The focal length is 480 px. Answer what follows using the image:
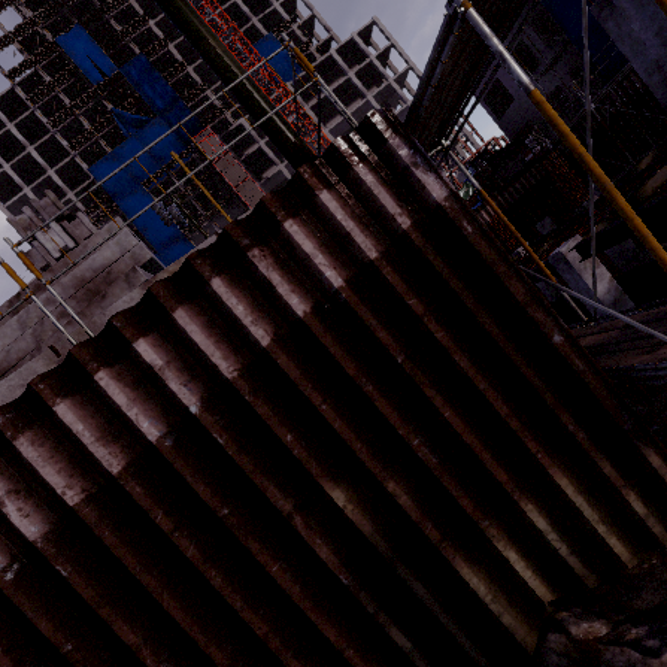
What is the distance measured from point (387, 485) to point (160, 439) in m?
2.42

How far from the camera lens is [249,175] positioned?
64987 millimetres

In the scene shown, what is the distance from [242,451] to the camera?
4.94 metres

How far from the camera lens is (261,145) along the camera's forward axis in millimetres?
68626

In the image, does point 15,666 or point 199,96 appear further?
point 199,96

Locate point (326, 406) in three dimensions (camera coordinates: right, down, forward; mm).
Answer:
(-72, 806, 5048)

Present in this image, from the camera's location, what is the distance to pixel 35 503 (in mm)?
4799

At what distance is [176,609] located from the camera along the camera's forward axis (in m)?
4.64

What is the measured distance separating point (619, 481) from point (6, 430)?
6.57 meters

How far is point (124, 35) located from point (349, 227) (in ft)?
273

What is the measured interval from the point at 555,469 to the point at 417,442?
1.63 metres

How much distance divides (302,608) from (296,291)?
336 centimetres

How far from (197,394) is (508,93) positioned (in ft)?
150

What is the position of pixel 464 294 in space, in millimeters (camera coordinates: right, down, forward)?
(1469, -400, 5338)

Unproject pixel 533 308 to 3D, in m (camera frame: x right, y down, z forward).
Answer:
(2.27, -0.26, 5.38)

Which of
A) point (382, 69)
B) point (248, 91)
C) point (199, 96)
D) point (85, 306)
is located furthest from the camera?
point (199, 96)

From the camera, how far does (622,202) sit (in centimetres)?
409

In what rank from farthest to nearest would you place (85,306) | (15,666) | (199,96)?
(199,96) > (85,306) > (15,666)

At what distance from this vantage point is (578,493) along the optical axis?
5.12 metres

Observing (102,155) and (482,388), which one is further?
(102,155)

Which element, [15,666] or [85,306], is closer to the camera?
[15,666]

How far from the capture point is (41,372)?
5.45 metres

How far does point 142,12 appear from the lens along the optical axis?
74.2 meters
